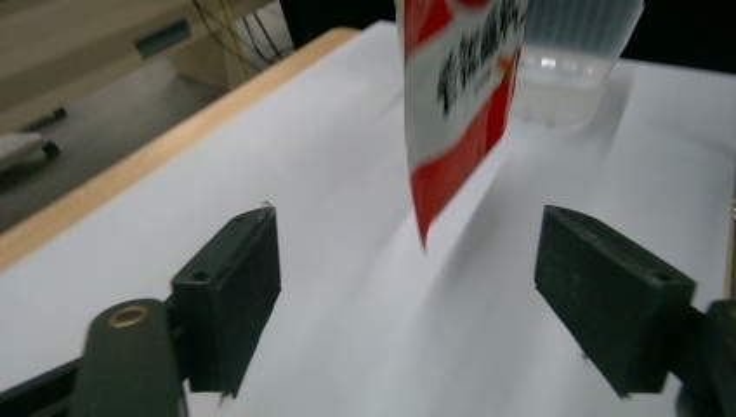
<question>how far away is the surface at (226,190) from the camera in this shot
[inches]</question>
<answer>about 14.8 in</answer>
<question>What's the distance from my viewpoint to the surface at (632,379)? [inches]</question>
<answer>about 2.7 in</answer>
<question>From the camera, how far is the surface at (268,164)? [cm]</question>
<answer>about 39.8 cm</answer>
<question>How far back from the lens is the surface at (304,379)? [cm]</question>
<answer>about 24.1 cm</answer>
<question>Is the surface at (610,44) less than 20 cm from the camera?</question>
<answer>no</answer>
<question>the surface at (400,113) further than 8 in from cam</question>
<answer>yes</answer>
